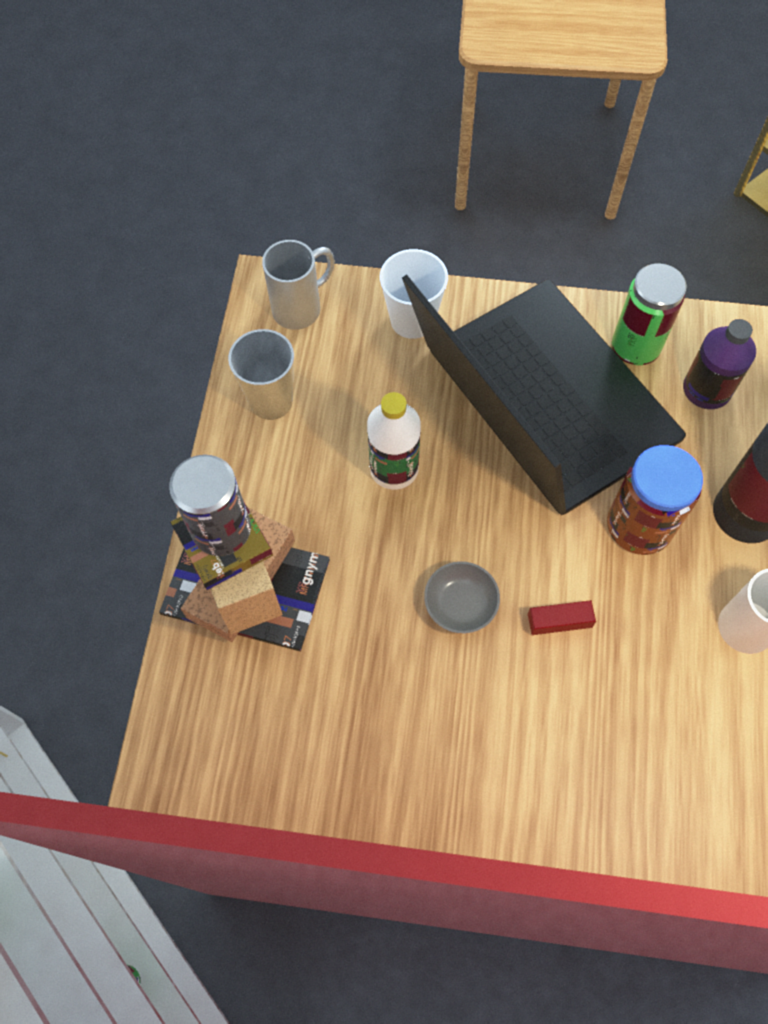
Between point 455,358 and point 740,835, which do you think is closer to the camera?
point 740,835

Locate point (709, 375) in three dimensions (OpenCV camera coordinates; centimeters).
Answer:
(42.4, -17.8, 126.9)

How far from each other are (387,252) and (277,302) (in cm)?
114.9

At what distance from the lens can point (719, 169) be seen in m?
2.522

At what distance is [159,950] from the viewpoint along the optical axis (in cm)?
176.8

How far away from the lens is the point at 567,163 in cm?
253.7

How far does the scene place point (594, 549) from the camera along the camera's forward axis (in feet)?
4.105

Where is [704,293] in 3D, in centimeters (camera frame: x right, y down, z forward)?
(77.8, -53.0, 236.4)

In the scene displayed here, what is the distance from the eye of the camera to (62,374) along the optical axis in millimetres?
2293

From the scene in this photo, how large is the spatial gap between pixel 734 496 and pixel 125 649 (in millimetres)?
1304

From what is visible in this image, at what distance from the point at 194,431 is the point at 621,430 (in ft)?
3.902

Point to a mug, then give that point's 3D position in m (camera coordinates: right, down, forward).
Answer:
(298, 294), at (-0.116, -0.296, 1.323)

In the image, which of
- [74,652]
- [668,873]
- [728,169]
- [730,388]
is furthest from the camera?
[728,169]

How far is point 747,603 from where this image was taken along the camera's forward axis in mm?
1108

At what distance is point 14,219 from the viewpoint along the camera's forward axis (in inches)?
97.84

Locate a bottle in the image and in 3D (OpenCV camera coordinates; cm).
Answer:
(720,365), at (43.0, -18.7, 124.3)

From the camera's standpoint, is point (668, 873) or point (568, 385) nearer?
point (668, 873)

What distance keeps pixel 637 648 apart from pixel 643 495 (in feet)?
0.662

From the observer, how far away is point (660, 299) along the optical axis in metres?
1.235
